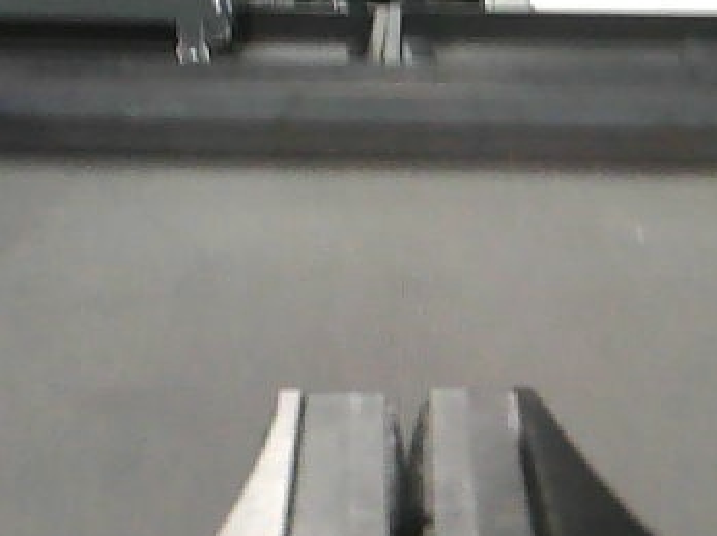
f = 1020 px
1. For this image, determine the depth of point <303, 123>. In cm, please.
approximately 104.6 centimeters
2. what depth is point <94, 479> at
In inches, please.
approximately 22.8 inches
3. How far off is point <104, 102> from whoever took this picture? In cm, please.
approximately 104.9 centimeters
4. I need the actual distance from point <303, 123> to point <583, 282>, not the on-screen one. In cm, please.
approximately 37.9 centimeters
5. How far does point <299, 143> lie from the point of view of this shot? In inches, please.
approximately 41.5 inches
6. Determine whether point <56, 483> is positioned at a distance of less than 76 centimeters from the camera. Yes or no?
yes
